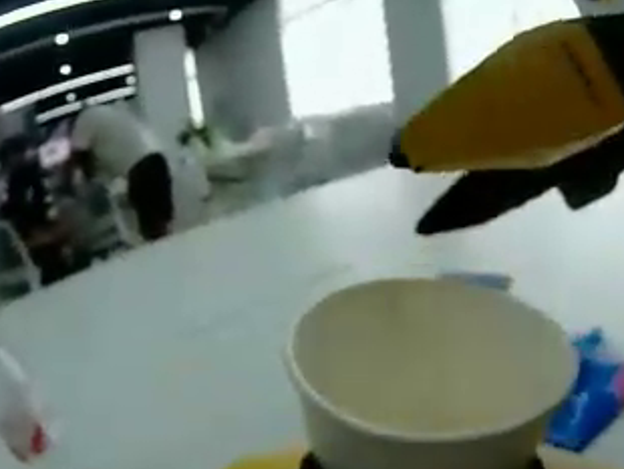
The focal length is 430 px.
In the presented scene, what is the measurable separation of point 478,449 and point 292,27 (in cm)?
491.3

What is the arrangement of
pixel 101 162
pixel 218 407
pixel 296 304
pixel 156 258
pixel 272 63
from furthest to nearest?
pixel 272 63 > pixel 101 162 > pixel 156 258 > pixel 296 304 > pixel 218 407

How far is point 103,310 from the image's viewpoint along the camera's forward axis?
2.347 ft

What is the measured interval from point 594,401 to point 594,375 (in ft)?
0.115

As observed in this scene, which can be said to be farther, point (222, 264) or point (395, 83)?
point (395, 83)

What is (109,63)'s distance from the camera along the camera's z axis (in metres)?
5.541

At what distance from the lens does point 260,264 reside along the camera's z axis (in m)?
0.761

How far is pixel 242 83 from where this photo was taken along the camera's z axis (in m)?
5.625

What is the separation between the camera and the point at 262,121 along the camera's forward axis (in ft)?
17.879

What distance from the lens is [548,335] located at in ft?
0.312

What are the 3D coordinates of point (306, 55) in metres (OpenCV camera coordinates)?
(-0.132, -1.896, 4.304)

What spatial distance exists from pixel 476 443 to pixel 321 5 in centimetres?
448.4

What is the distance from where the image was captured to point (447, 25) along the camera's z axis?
107.80 inches

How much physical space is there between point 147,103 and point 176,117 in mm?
458

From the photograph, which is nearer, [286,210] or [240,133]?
[286,210]

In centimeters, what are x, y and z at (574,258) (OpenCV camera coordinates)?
(37.1, 3.0, 52.7)

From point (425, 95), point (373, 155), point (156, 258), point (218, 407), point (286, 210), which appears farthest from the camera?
point (425, 95)

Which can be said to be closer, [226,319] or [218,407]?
[218,407]

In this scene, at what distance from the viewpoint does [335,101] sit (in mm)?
4138

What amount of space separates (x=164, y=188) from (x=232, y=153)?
3.570 ft

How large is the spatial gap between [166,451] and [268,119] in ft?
17.210

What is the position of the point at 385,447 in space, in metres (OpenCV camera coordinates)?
(0.012, 0.039, 0.072)

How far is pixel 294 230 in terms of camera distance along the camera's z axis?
3.057 feet
